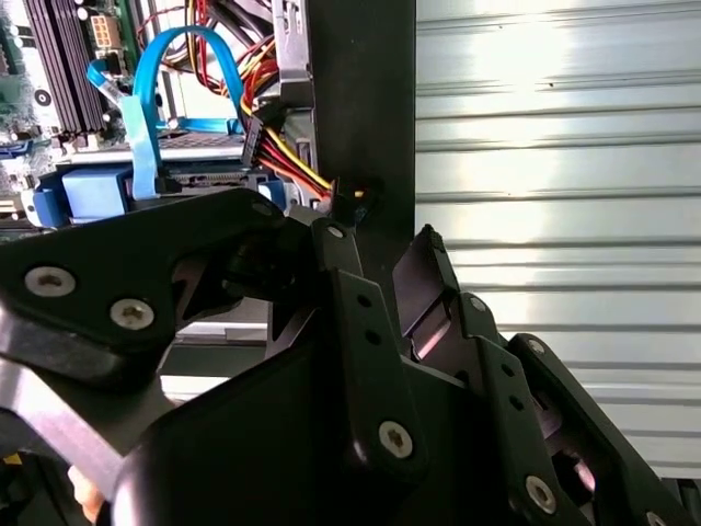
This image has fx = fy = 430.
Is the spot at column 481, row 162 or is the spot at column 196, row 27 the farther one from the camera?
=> spot at column 481, row 162
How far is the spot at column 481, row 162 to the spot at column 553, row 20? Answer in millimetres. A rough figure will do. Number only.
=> 101
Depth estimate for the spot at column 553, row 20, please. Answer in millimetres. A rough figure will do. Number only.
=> 281
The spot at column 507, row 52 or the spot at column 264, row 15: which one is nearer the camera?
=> spot at column 264, row 15
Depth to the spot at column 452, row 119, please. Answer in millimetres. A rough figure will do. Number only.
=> 314
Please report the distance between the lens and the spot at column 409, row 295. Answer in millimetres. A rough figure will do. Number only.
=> 142
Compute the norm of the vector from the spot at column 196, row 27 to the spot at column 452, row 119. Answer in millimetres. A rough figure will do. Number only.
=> 197
